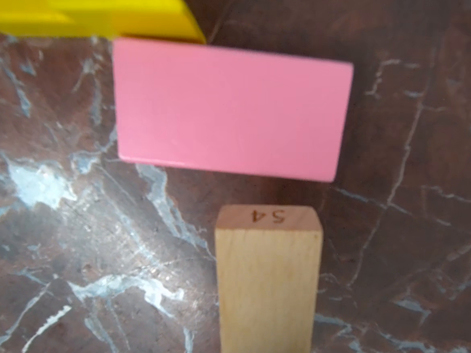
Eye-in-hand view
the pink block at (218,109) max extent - 6 centimeters
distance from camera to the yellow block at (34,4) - 6 centimeters
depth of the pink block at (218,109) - 7 centimeters
